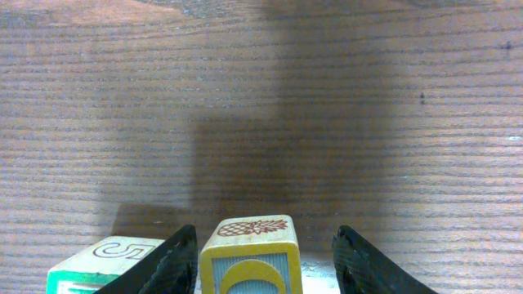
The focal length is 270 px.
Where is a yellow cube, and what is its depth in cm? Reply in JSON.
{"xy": [249, 258], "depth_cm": 7.6}
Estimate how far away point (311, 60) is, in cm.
10.6
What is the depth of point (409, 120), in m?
0.10
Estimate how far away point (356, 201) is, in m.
0.10
